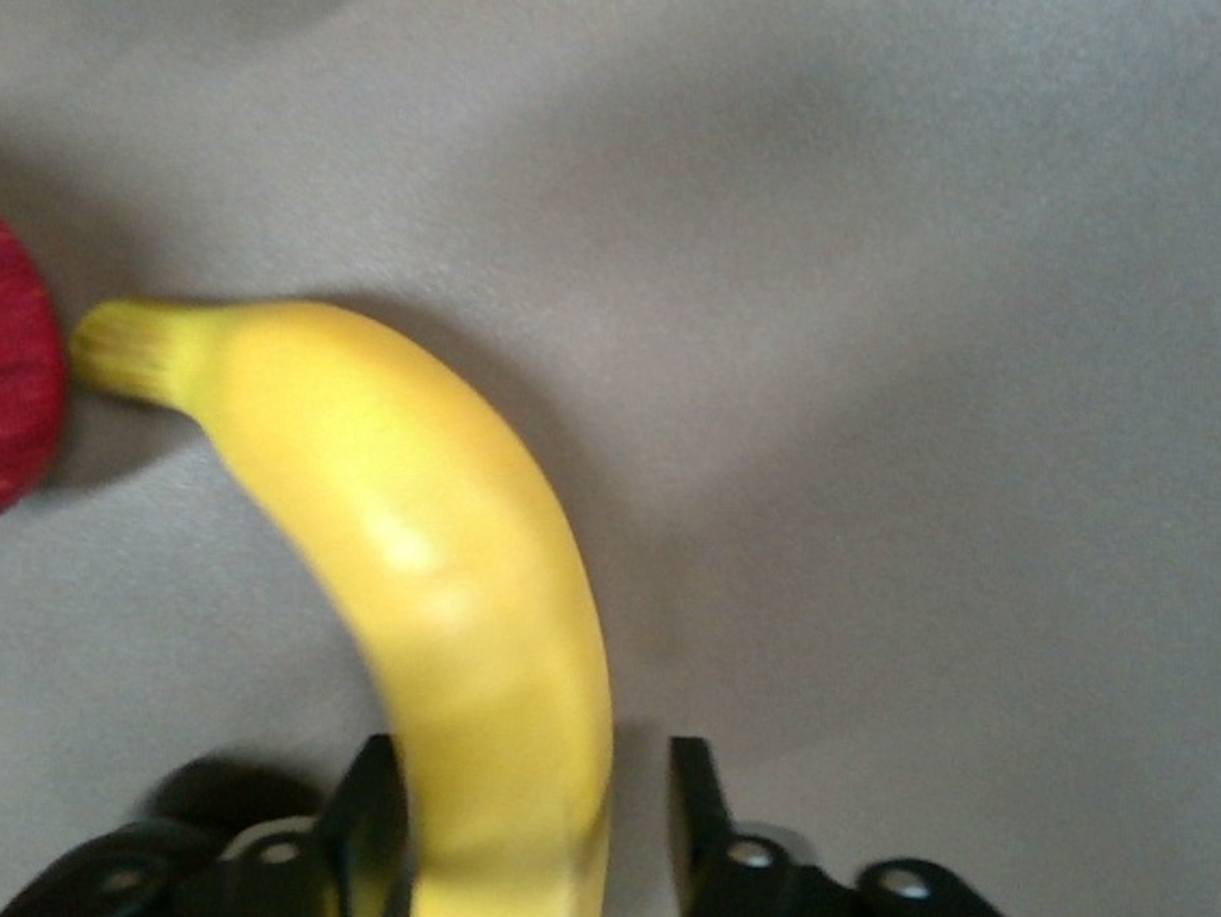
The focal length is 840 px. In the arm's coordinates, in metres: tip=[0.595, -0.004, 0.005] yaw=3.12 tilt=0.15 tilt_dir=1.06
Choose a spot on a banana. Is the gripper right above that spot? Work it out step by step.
Banana: at (419, 510)
Spot straight below the gripper: (534, 808)
Gap right in the picture ~ -0.010 m
Gap up in the picture ~ 0.068 m
Picture right, in the arm's axes = (cos(yaw), sin(yaw)) = (cos(3.12), sin(3.12)) = (-1.000, 0.022)
Picture up, in the arm's axes = (-sin(yaw), cos(yaw)) = (-0.022, -1.000)
Move = gap right * picture right + gap up * picture up = -0.010 * (-1.000, 0.022) + 0.068 * (-0.022, -1.000) = (0.009, -0.068) m
Target = tip + move = (0.595, -0.004) + (0.009, -0.068) = (0.604, -0.072) m
Length of the move = sqrt(0.009**2 + (-0.068)**2) = 0.069 m
Lined up (within 0.02 m)? 0.069 >= 0.02, so no
